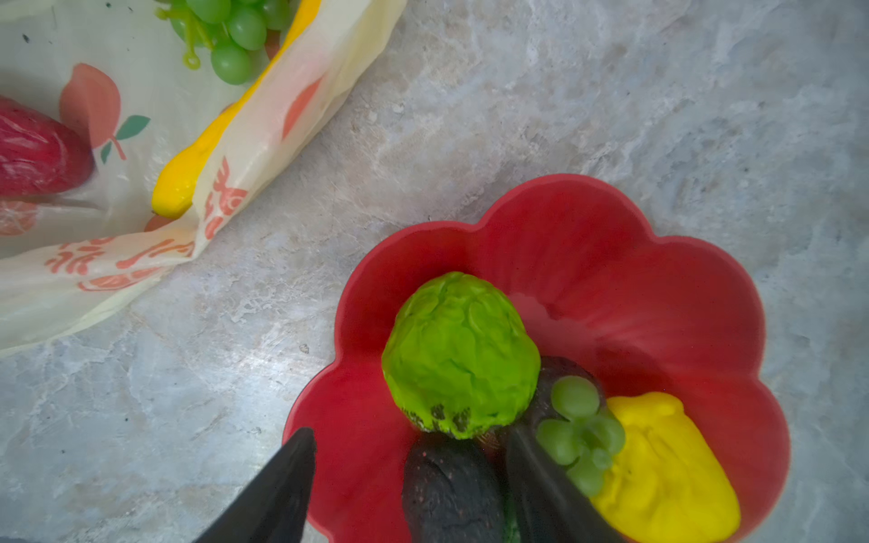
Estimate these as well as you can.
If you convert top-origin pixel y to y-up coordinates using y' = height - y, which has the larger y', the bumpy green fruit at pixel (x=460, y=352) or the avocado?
the bumpy green fruit
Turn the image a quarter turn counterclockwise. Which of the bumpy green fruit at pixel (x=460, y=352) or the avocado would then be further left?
the bumpy green fruit
